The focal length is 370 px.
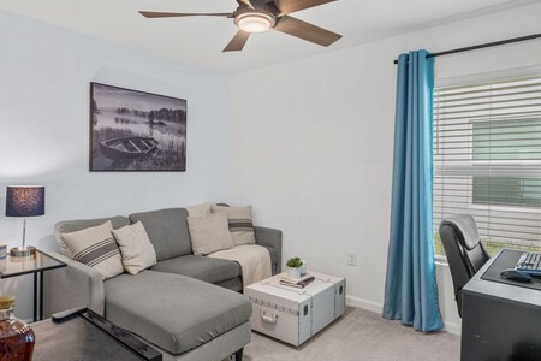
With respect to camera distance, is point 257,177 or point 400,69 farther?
point 257,177

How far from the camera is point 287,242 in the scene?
4.05 m

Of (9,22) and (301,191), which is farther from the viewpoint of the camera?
(301,191)

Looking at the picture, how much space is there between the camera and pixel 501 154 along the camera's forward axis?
9.34ft

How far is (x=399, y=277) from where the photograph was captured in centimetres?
320

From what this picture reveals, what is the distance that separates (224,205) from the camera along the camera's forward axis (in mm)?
4330

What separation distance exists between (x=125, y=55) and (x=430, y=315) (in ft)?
11.5

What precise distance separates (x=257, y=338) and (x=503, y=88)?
263cm

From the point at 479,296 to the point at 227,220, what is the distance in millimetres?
2812

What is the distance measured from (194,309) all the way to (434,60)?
2.64 m

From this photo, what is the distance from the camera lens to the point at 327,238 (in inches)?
147

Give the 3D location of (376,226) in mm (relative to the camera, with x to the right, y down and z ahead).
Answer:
(953, 415, 3399)

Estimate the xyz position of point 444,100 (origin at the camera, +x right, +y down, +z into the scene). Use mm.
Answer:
(1426, -660, 3107)

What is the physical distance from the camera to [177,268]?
316 centimetres

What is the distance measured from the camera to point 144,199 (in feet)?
12.1

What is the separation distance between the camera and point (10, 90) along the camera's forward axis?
2.75m

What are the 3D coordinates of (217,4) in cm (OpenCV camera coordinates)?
(-38, -123, 257)

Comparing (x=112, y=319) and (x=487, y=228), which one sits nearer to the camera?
(x=112, y=319)

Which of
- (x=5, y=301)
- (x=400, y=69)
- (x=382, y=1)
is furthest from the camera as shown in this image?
(x=400, y=69)

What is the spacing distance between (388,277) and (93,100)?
2992 millimetres

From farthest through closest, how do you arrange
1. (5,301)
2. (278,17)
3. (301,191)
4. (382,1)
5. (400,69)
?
(301,191), (400,69), (382,1), (278,17), (5,301)

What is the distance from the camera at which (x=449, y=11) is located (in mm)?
2756

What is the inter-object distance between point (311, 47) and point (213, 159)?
1.75 metres
